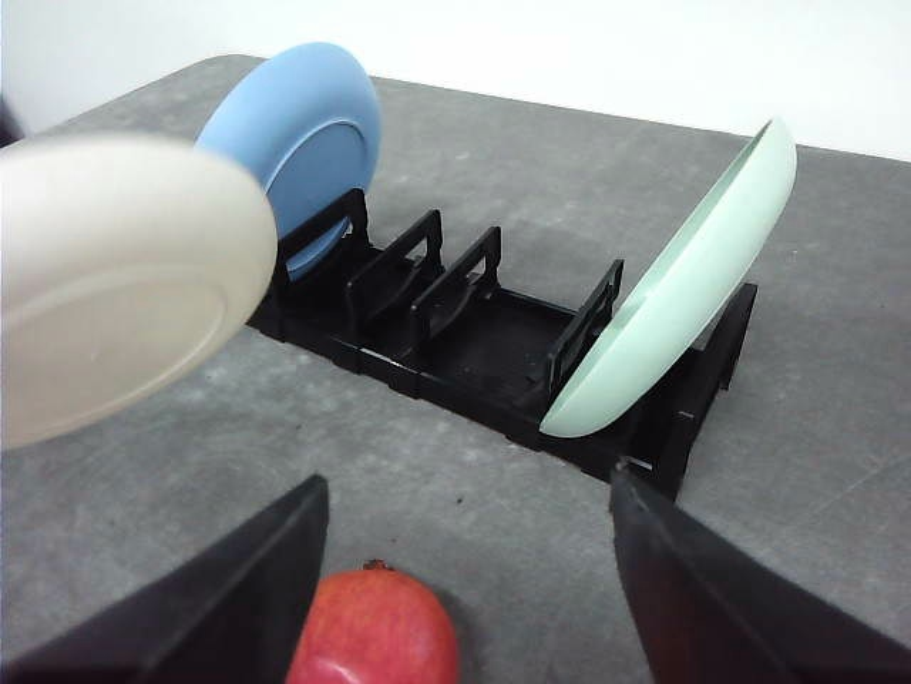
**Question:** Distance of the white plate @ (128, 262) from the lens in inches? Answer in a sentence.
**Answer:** Its depth is about 10.4 inches.

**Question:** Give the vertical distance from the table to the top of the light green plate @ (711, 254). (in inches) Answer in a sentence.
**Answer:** It reaches 7.4 inches.

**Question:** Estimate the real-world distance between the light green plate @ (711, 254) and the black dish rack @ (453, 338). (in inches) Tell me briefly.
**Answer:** 9.2 inches

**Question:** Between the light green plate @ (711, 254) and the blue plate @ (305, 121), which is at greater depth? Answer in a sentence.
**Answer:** The blue plate lies farther out.

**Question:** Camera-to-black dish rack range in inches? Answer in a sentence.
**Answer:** I'd say 18.1 inches.

